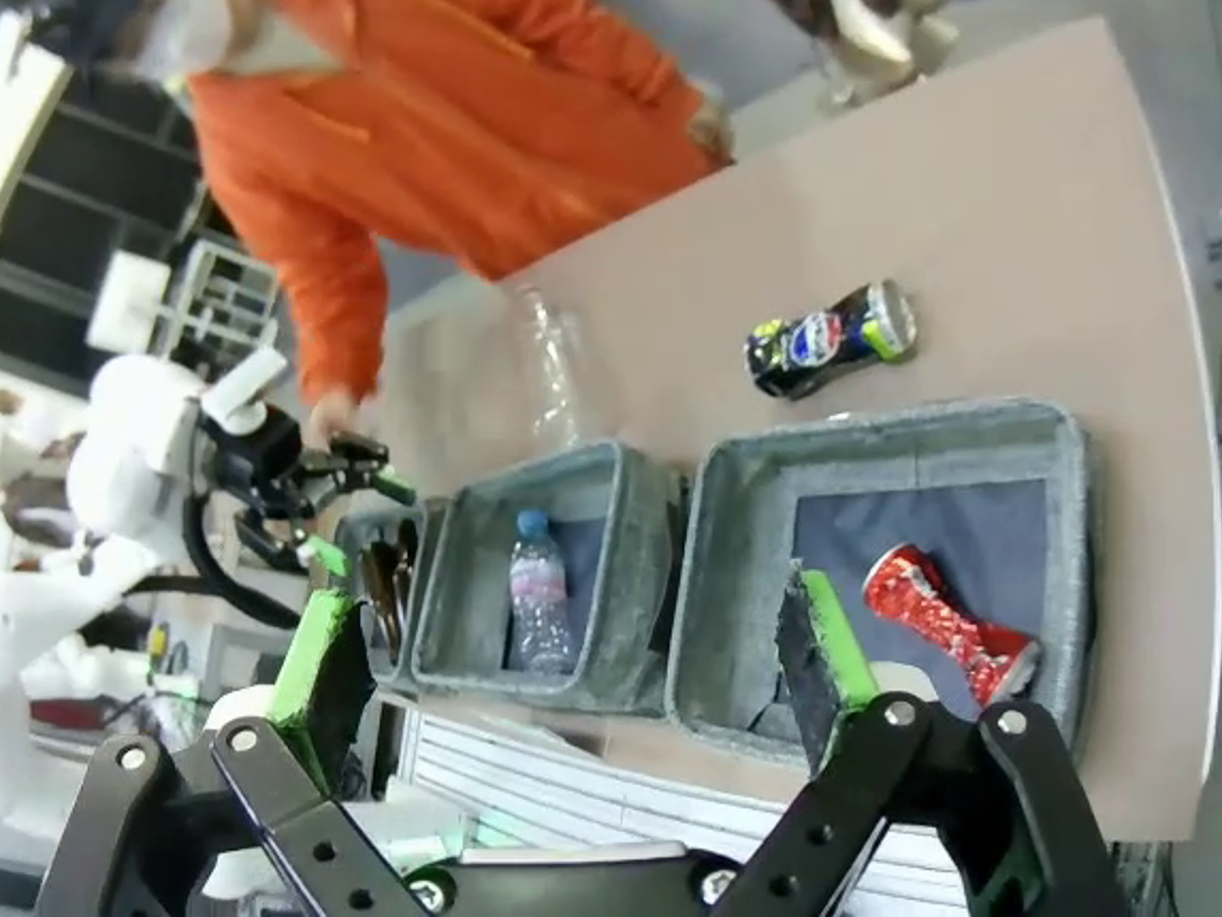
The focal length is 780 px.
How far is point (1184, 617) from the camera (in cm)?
33.5
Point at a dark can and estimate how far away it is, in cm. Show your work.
Position in the image: (796, 357)
Edge pixels: (819, 312), (841, 372)
Size in the image = √((841 − 819)² + (372 − 312)²) = 64 px
Real size ≈ 4.9 cm
Distance = focal length × real size / size in the image = 780 × 4.9 / 64 = 59.7 cm
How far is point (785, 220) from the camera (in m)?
0.69
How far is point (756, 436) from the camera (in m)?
0.54
